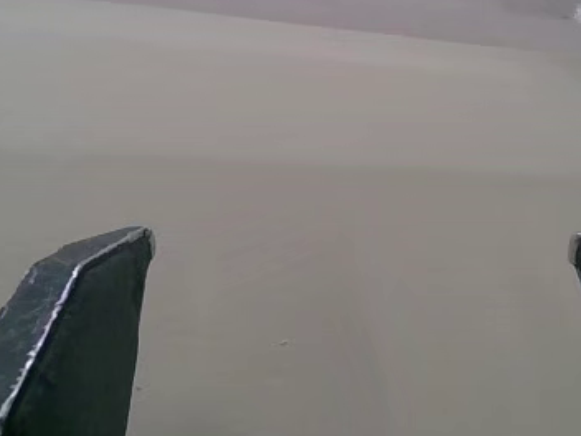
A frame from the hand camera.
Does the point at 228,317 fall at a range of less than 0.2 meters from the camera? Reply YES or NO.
YES

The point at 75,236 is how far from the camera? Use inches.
4.5 inches

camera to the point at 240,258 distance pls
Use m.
0.124 meters

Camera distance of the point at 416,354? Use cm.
12.1 centimeters

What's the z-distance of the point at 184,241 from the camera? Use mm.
122 millimeters

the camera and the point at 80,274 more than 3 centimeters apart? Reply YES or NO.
YES

